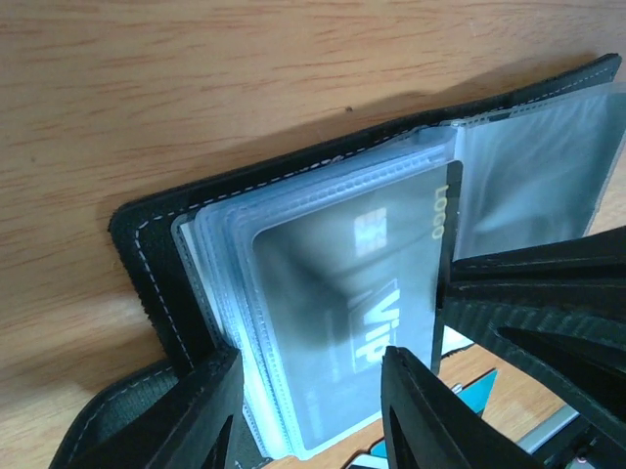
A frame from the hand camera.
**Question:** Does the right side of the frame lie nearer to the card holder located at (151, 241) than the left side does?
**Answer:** no

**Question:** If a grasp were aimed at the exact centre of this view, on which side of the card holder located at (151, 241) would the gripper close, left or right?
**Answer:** right

